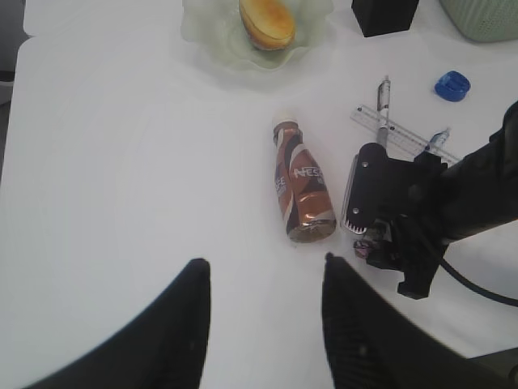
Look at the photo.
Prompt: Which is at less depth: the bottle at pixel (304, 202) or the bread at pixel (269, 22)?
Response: the bottle

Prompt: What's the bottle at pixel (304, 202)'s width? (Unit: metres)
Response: ~0.053 m

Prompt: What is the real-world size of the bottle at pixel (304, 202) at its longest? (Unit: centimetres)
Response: ~16.3 cm

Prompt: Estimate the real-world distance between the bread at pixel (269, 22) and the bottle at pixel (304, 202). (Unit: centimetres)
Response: ~27.5 cm

